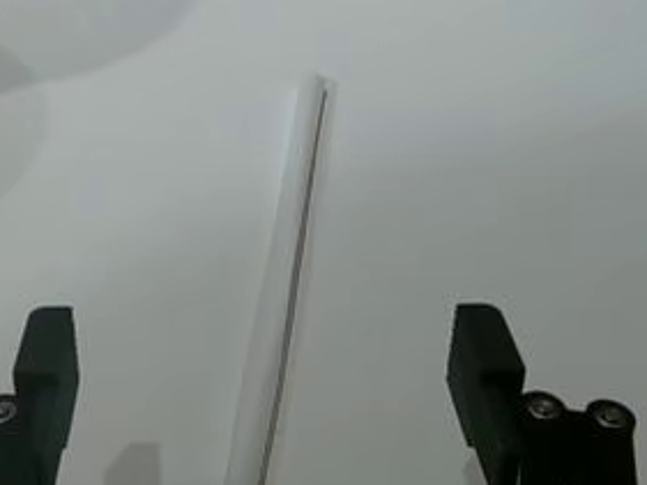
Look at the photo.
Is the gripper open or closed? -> The gripper is open.
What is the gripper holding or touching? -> Nothing
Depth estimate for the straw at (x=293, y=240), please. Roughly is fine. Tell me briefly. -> About 26 centimetres from the camera.
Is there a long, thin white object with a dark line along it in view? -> Yes, a long, thin white object with a dark line along it is in view.
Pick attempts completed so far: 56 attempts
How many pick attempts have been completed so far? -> 56 attempts
